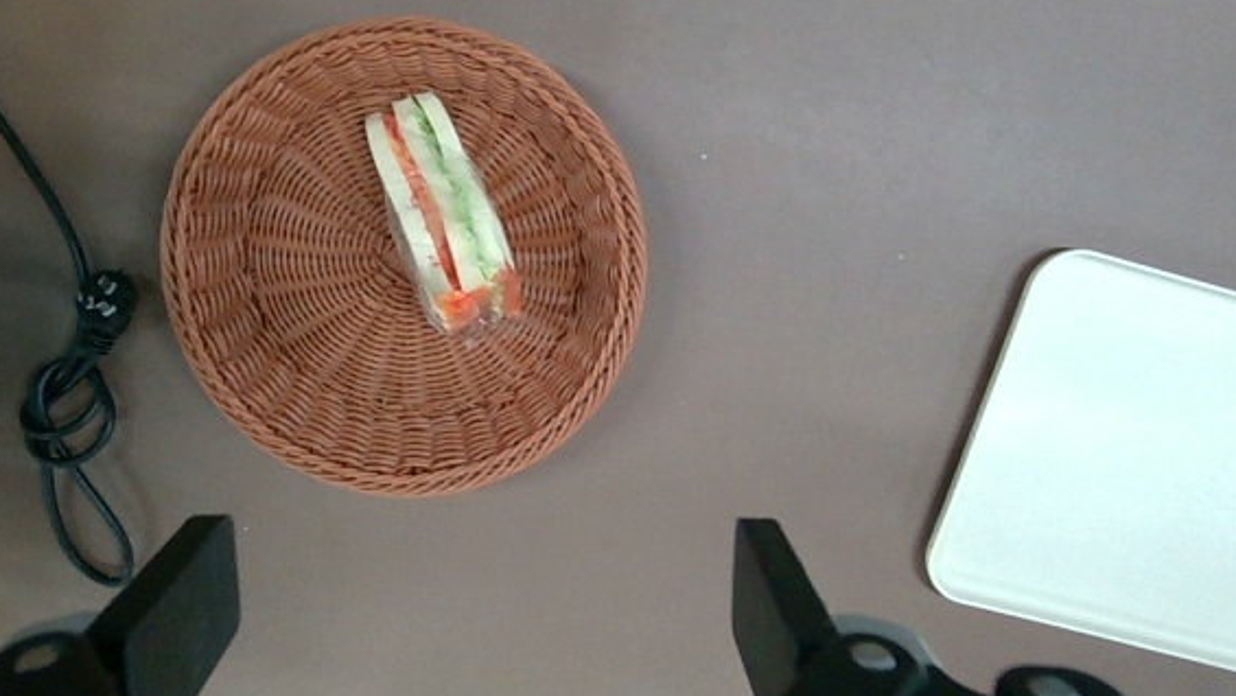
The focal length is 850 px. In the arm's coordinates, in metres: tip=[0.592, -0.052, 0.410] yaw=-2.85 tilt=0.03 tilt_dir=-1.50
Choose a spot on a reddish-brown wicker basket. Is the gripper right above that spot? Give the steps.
Reddish-brown wicker basket: pixel (309, 340)
Where the gripper would land: (529, 257)
Error right in the picture ≈ -0.147 m
Error up in the picture ≈ -0.053 m
Picture right, in the arm's axes = (cos(yaw), sin(yaw)) = (cos(-2.85), sin(-2.85)) = (-0.958, -0.287)
Picture up, in the arm's axes = (-sin(yaw), cos(yaw)) = (0.287, -0.958)
Move = error right * picture right + error up * picture up = -0.147 * (-0.958, -0.287) + (-0.053) * (0.287, -0.958) = (0.126, 0.093) m
Goal = tip + move = (0.592, -0.052) + (0.126, 0.093) = (0.718, 0.041) m
Distance to move = sqrt(0.126^2 + 0.093^2) = 0.157 m
Lined up (within 0.02 m)? 0.157 >= 0.02, so no
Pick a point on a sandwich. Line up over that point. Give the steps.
Sandwich: pixel (445, 219)
Where the gripper would land: (529, 257)
Error right in the picture ≈ -0.043 m
Error up in the picture ≈ 0.034 m
Picture right, in the arm's axes = (cos(yaw), sin(yaw)) = (cos(-2.85), sin(-2.85)) = (-0.958, -0.287)
Picture up, in the arm's axes = (-sin(yaw), cos(yaw)) = (0.287, -0.958)
Move = error right * picture right + error up * picture up = -0.043 * (-0.958, -0.287) + 0.034 * (0.287, -0.958) = (0.051, -0.020) m
Goal = tip + move = (0.592, -0.052) + (0.051, -0.020) = (0.643, -0.072) m
Distance to move = sqrt(0.051^2 + (-0.020)^2) = 0.055 m
Lined up already (within 0.02 m)? 0.055 >= 0.02, so no
